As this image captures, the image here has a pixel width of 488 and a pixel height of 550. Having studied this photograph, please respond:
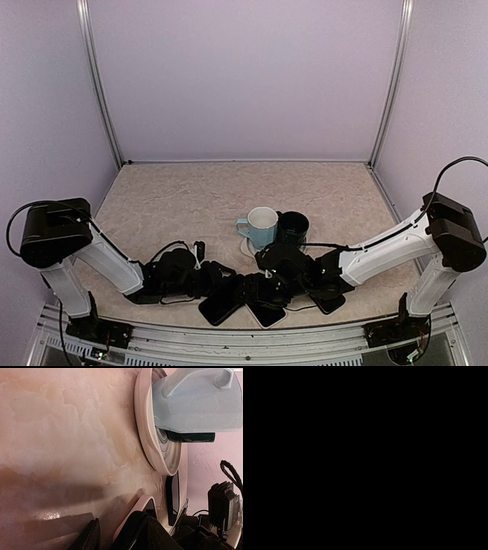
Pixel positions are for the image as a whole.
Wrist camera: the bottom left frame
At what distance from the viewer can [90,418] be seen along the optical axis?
0.10m

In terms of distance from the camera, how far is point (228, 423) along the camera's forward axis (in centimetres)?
10.0

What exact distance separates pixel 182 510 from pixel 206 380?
51.1 cm

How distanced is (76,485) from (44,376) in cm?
7.4

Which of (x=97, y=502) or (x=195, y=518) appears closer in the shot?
(x=97, y=502)

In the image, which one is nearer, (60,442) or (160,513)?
(60,442)

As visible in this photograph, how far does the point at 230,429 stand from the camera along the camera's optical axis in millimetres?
106

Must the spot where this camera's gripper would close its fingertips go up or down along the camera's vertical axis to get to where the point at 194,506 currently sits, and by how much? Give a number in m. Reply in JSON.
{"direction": "down", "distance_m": 0.206}

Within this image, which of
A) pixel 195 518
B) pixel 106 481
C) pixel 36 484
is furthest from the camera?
pixel 195 518

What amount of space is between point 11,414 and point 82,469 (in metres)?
0.06

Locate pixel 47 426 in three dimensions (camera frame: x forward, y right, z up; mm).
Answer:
(68, -43, 19)

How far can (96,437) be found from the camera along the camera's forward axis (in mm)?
101

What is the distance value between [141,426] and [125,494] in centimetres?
7.3

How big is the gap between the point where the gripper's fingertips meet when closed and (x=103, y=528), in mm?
22

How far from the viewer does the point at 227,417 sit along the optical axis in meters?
0.10

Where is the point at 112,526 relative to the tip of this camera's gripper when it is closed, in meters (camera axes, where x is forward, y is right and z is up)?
(0.021, -0.010, -0.013)

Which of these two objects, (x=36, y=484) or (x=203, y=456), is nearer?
(x=36, y=484)

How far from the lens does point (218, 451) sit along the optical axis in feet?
1.85

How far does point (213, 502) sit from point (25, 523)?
168 millimetres

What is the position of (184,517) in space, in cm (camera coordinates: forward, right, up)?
(44.5, 23.9, -22.5)

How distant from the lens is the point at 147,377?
0.13m

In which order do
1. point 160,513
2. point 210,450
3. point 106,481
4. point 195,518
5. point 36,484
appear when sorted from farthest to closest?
point 210,450, point 195,518, point 160,513, point 106,481, point 36,484

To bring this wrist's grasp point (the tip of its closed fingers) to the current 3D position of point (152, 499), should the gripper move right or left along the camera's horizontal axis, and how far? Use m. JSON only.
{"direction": "right", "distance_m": 0.035}

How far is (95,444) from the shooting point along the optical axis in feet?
0.33

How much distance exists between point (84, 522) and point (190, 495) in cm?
69.5

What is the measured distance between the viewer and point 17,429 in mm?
52

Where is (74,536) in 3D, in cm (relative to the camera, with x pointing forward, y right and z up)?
(7.9, -3.3, -5.4)
